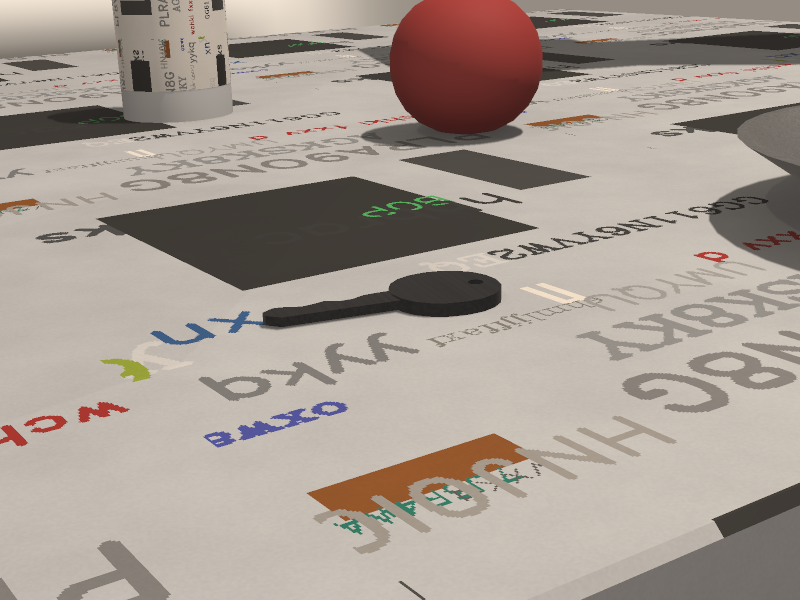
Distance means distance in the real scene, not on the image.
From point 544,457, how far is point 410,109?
32.5cm

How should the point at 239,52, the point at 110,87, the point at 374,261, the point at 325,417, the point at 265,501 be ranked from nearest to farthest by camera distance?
the point at 265,501 → the point at 325,417 → the point at 374,261 → the point at 110,87 → the point at 239,52

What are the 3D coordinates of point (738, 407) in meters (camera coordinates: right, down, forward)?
(0.063, 0.020, 0.226)

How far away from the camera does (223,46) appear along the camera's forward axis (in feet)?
1.958

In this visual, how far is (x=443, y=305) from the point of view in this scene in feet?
0.930

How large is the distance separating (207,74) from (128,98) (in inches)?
1.63

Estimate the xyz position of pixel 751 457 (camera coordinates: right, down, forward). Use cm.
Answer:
(6.0, 2.7, 20.6)

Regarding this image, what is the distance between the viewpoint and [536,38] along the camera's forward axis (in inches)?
19.98

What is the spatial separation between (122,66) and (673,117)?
265mm

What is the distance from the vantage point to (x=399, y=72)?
50.7 cm

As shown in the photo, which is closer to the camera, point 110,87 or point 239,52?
point 110,87

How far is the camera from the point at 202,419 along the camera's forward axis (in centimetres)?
23.0

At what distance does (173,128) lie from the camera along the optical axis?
57.0cm

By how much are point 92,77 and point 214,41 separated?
0.738 feet

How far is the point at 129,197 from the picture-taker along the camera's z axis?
42.5 cm

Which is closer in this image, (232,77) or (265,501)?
(265,501)

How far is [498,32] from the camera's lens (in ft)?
1.611

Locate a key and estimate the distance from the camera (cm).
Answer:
(403,298), 28.8 cm
